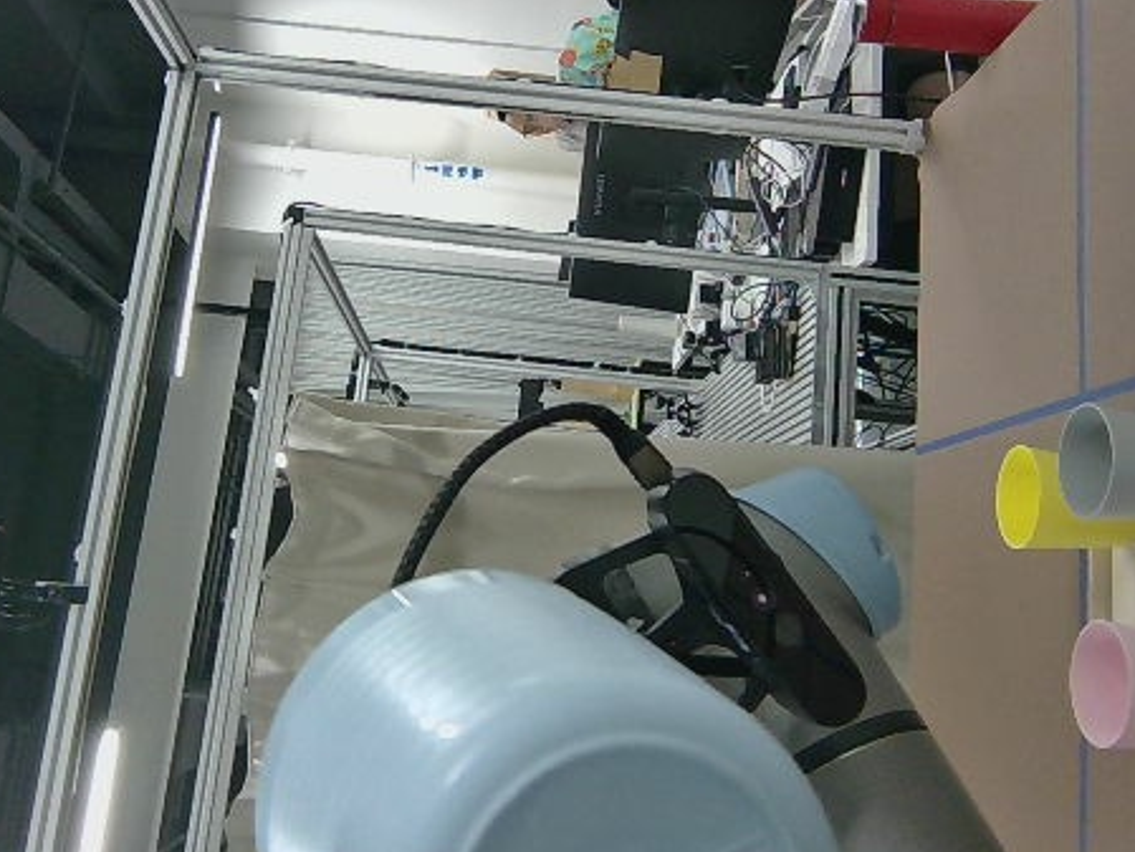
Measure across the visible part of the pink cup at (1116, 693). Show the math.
Actual size ~ 7.3 cm
Edges: (1115, 622), (1117, 746)
Size in pixels = sqrt((1117 - 1115)**2 + (746 - 622)**2) = 124 px
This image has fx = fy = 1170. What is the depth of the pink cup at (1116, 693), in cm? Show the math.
Distance = focal length * actual size / size in pixels = 1170 * 7.3 / 124 = 68.9 cm
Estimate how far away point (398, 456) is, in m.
1.932
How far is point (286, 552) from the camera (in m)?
1.908
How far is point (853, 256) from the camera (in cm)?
209.7
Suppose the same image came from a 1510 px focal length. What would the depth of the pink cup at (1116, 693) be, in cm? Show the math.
Distance = focal length * actual size / size in pixels = 1510 * 7.3 / 124 = 88.9 cm
